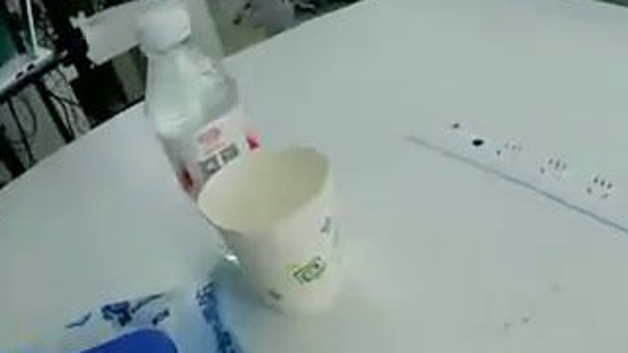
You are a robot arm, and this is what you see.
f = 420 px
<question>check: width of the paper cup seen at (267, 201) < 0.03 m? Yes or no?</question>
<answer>No.</answer>
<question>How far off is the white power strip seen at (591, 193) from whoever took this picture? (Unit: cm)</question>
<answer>25.7 cm.</answer>
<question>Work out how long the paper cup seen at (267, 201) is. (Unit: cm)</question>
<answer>9.4 cm.</answer>
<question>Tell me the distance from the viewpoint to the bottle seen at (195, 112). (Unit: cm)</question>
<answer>23.2 cm.</answer>
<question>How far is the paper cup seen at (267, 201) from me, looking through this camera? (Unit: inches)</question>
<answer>8.9 in.</answer>
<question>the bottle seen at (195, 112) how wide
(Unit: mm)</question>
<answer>56 mm.</answer>
